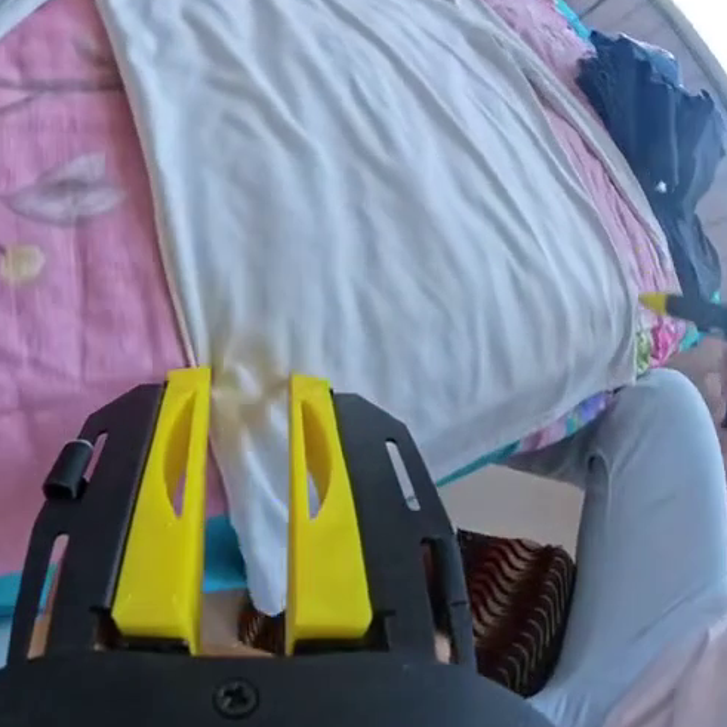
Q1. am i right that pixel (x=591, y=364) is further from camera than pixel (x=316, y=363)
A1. Yes

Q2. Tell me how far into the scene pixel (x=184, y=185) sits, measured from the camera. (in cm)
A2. 23.6 cm

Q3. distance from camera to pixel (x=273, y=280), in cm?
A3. 26.1 cm

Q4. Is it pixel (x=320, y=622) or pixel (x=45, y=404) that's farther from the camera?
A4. Pixel (x=45, y=404)

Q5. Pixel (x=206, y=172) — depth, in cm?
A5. 24.6 cm

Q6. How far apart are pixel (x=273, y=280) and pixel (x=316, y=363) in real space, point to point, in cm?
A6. 6.0 cm

